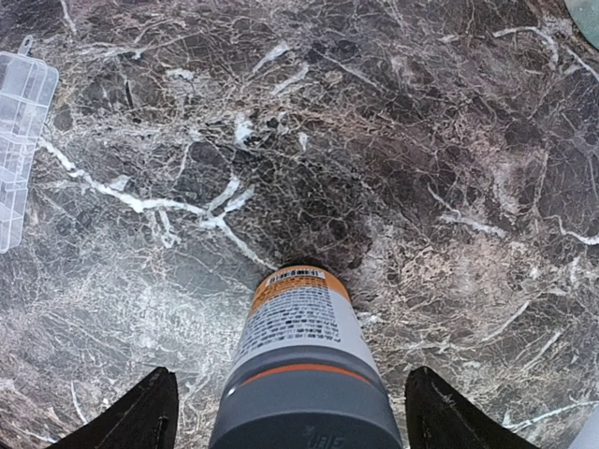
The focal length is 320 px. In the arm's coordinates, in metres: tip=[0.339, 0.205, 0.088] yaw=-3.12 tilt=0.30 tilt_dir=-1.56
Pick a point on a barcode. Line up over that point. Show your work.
Barcode: pixel (292, 273)
Where the gripper would land: (291, 301)
Offset right in the picture ≈ 0.000 m
Offset up in the picture ≈ 0.021 m
Picture right, in the arm's axes = (cos(yaw), sin(yaw)) = (cos(-3.12), sin(-3.12)) = (-1.000, -0.022)
Picture up, in the arm's axes = (-sin(yaw), cos(yaw)) = (0.022, -1.000)
Move = offset right · picture right + offset up · picture up = 0.000 · (-1.000, -0.022) + 0.021 · (0.022, -1.000) = (0.000, -0.021) m
Target = tip + move = (0.339, 0.205) + (0.000, -0.021) = (0.339, 0.184) m
Length of the move = √(0.000² + (-0.021)²) = 0.021 m
Lined up already (within 0.02 m)? 0.021 ≥ 0.02, so no
